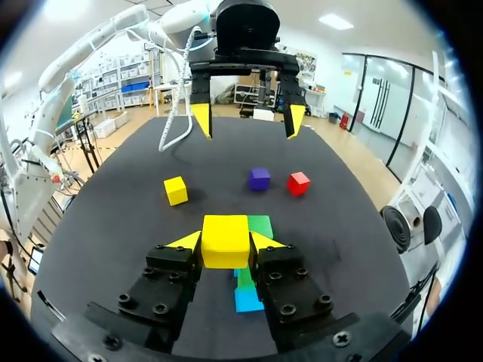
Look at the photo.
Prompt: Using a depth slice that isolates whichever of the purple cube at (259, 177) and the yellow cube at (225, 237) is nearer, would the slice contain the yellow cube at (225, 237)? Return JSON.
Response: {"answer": "yes"}

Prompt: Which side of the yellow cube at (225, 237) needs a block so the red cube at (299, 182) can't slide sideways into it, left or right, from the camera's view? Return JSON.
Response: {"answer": "right"}

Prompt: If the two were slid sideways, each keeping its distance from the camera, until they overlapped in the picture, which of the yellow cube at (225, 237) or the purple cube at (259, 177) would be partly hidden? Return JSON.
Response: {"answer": "the purple cube"}

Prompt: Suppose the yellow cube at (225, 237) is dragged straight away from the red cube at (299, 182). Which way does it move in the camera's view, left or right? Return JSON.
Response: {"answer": "left"}

